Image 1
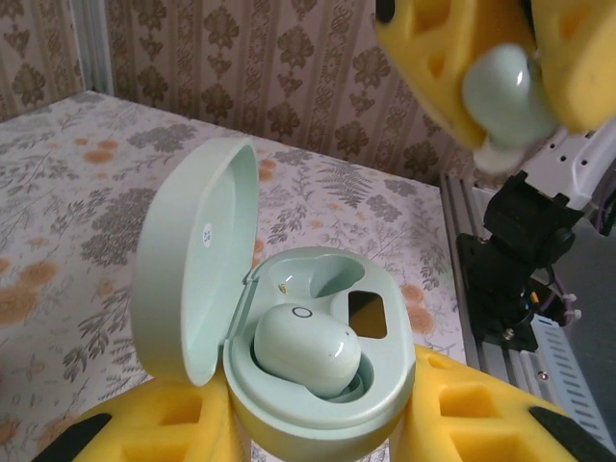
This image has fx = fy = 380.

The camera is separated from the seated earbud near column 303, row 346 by 2.7 inches.
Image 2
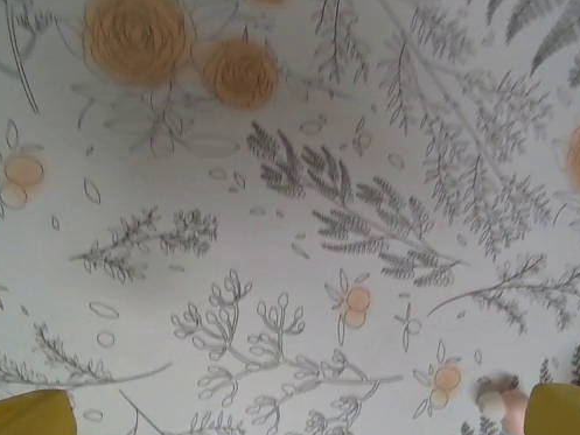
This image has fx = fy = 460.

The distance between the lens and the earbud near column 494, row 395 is 8.0 inches.
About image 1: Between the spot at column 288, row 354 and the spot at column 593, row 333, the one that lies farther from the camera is the spot at column 593, row 333.
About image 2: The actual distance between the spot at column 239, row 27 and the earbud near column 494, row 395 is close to 7.7 inches.
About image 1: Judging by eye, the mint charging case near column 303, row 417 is 2.5 inches from the camera.
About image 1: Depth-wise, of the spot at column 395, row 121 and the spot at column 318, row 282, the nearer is the spot at column 318, row 282.
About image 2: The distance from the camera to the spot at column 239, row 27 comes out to 7.2 inches.
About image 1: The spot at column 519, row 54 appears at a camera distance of 2.8 inches.
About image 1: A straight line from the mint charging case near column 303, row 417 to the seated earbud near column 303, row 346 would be 0.5 inches long.
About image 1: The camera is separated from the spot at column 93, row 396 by 11.2 inches.
